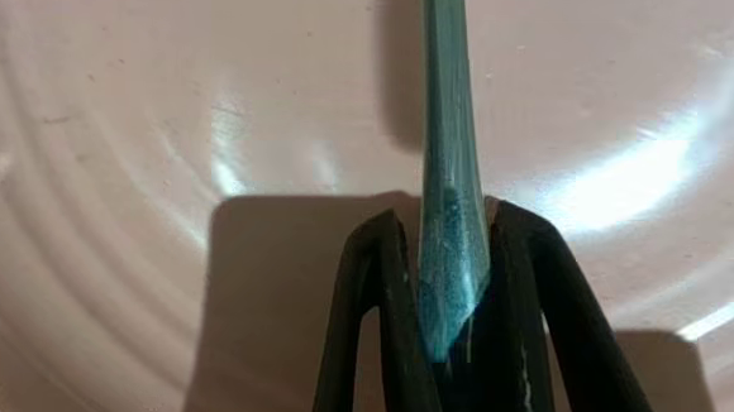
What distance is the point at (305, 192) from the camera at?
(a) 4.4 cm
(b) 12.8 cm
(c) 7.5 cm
(b)

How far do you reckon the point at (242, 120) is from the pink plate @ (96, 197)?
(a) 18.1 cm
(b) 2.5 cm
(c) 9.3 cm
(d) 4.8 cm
(b)

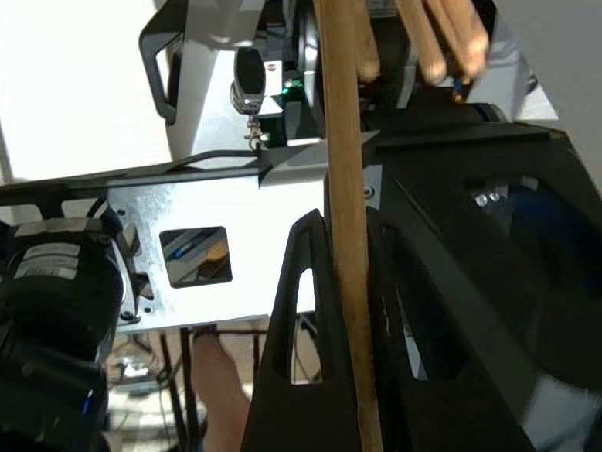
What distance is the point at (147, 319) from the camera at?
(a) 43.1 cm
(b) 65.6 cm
(a)

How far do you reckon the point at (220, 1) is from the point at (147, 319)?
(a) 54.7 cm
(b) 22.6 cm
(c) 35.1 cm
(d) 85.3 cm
(c)

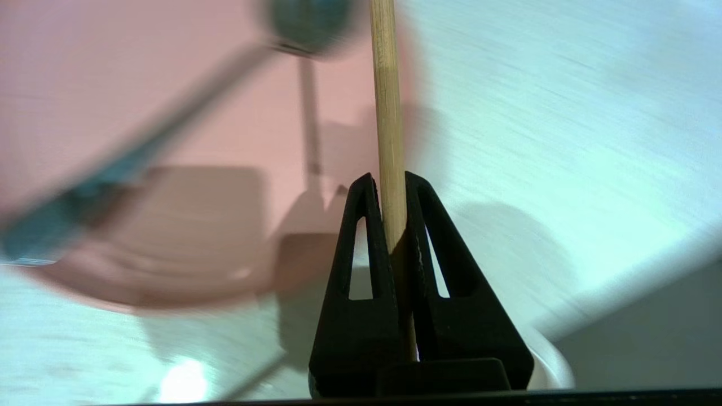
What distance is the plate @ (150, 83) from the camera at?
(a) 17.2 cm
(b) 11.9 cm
(a)

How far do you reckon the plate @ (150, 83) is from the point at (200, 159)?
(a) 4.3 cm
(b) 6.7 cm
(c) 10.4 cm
(a)

